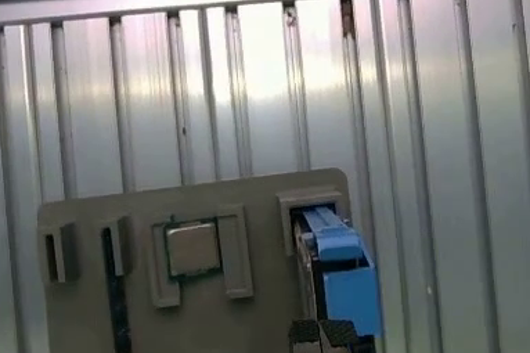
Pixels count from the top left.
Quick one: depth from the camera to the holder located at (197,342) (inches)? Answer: 14.3in
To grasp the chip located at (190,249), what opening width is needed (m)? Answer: 0.032m
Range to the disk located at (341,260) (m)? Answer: 0.217m
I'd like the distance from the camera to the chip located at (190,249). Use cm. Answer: 35.5cm
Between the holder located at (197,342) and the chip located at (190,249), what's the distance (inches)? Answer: 2.5in
